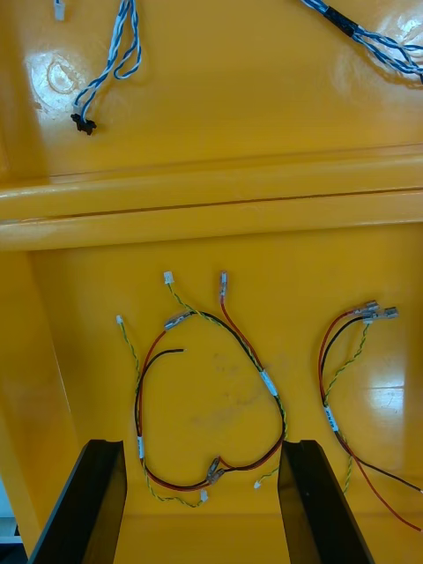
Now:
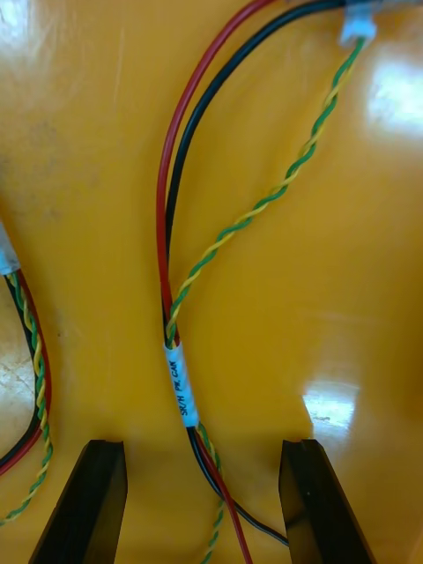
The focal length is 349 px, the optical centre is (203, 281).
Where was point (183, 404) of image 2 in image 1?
[332, 423]
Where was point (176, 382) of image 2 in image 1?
[329, 417]
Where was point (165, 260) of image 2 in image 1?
[321, 383]
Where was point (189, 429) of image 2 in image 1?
[335, 431]
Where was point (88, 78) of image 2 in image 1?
[293, 342]
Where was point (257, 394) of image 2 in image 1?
[357, 416]
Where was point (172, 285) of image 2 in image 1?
[323, 388]
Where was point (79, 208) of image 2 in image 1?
[293, 372]
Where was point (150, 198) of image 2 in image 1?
[313, 366]
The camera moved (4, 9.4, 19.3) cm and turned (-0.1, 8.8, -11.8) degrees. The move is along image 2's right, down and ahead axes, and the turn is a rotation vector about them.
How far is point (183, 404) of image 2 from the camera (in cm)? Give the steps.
In image 1: (332, 423)
Lens distortion: small
With the camera's turn undone = (332, 423) rotated by (0.1, -8.8, 11.8) degrees = (244, 434)
Shift in x = 244 - 183 = 61 px
Pixels from centre = 244 - 203 = 41 px
Depth = (focal length · move right - pixels from centre · move ahead) / shift = (349 · 4 - 41 · 19.3) / 61 = (1396 - 791.3) / 61 = 604.7 / 61 = 9.9 cm
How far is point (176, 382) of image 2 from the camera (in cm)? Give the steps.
In image 1: (329, 417)
Lens distortion: small
With the camera's turn undone = (329, 417) rotated by (0.1, -8.8, 11.8) degrees = (243, 428)
Shift in x = 243 - 176 = 67 px
Pixels from centre = 243 - 203 = 40 px
Depth = (focal length · move right - pixels from centre · move ahead) / shift = (349 · 4 - 40 · 19.3) / 67 = (1396 - 772) / 67 = 624 / 67 = 9.3 cm
